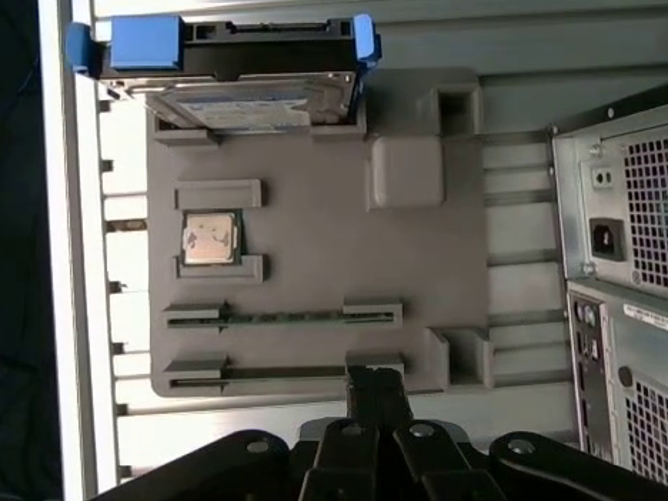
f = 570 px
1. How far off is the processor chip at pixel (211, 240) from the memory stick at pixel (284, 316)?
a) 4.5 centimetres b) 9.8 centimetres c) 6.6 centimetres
c) 6.6 centimetres
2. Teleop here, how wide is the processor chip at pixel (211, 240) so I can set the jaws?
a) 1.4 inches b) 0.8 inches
a) 1.4 inches
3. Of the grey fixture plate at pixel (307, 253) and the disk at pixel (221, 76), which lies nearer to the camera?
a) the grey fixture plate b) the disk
b) the disk
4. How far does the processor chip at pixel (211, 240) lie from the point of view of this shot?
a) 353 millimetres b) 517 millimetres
a) 353 millimetres
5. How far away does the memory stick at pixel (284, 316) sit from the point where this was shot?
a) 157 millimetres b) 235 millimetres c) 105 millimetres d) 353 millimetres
d) 353 millimetres
